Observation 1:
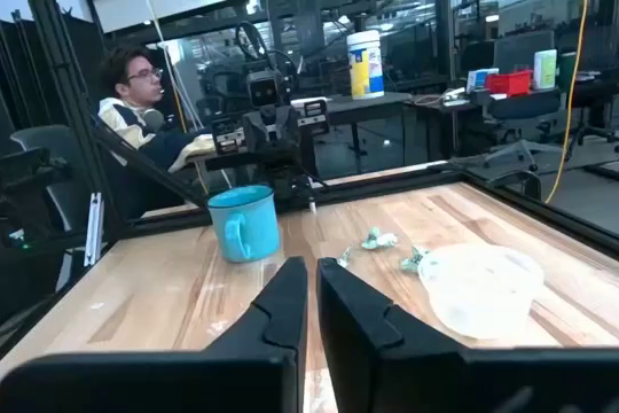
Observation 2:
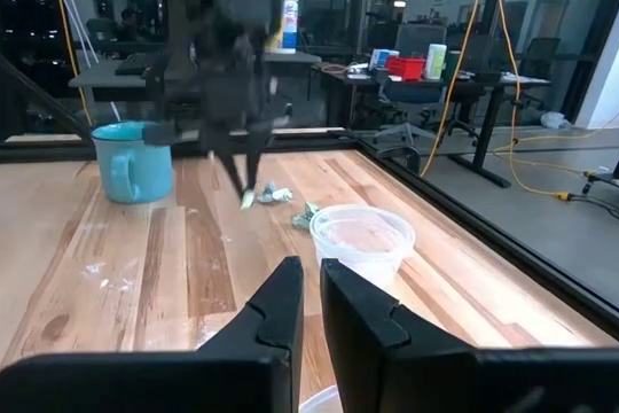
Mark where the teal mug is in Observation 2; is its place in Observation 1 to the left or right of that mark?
right
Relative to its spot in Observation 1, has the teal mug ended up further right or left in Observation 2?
left
